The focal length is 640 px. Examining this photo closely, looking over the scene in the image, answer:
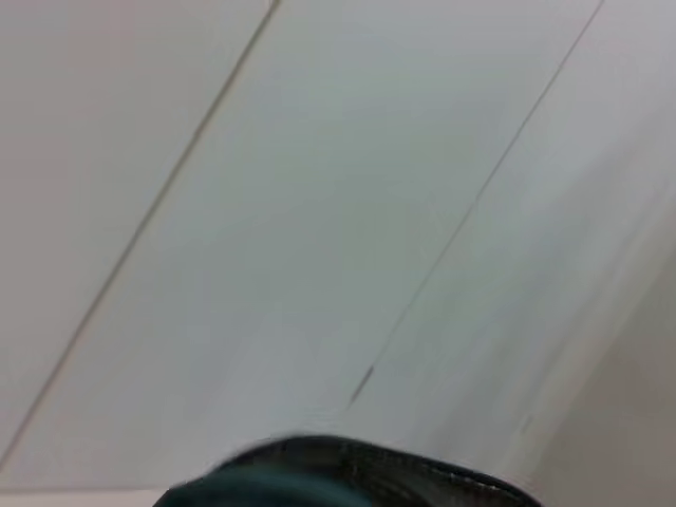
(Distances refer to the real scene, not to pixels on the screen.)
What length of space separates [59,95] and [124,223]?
89 mm

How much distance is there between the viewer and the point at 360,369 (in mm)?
704

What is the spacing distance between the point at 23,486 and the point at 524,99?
58.0 centimetres

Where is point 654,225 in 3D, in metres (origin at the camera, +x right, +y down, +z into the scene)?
(0.681, -0.066, 1.369)

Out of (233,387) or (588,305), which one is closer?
(233,387)

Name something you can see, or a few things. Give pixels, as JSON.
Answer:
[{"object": "bag", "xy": [349, 476]}]

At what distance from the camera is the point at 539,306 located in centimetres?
105.9

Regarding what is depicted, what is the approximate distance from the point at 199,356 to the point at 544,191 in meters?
0.544

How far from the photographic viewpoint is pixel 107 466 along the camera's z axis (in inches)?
18.88

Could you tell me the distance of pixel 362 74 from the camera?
0.484m

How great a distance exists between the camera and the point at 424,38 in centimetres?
51.6

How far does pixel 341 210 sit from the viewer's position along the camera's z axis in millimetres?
544

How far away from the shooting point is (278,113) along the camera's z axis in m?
0.440

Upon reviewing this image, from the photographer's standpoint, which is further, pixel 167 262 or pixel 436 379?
pixel 436 379

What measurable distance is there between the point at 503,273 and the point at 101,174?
633mm

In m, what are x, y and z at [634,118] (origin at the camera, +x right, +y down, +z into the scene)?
(0.451, -0.206, 0.967)

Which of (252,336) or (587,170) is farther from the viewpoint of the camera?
(587,170)

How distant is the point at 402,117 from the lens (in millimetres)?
547
